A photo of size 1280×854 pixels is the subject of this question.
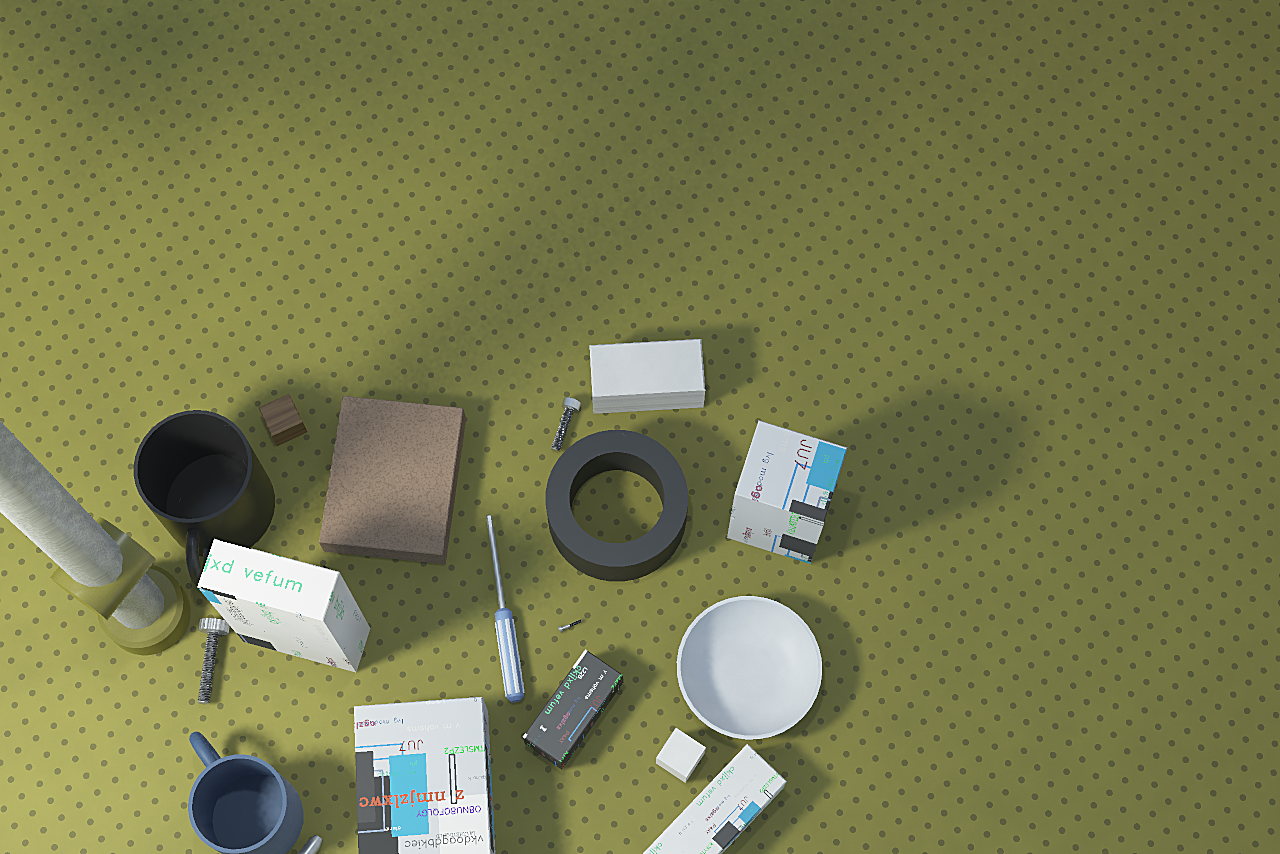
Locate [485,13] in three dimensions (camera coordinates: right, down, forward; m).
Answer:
(-0.138, -0.370, 1.780)

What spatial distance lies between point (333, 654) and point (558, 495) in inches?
8.50

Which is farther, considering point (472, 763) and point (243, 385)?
point (243, 385)

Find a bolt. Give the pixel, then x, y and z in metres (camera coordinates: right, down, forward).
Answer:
(565, 420), at (-0.062, -0.005, 1.646)

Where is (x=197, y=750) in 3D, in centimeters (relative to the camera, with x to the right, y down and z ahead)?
(-33.3, 24.4, 149.7)

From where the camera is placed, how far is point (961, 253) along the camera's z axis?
1.708 m

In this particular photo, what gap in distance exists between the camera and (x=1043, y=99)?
1755 millimetres

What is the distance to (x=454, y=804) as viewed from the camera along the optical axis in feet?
4.892

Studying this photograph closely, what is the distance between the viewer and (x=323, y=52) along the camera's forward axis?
1.767m

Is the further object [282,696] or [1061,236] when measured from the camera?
[1061,236]

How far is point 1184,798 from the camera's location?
155.9cm

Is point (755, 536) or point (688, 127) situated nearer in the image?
point (755, 536)

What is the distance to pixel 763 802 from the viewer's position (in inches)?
59.87

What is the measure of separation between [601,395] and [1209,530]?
1.674 ft

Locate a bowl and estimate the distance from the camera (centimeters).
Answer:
(749,667), 158.7 centimeters

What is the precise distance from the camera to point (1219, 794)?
1560 millimetres

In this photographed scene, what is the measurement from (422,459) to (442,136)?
30.8 cm

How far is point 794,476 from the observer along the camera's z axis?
4.959 ft

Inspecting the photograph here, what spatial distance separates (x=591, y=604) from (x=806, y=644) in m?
0.176
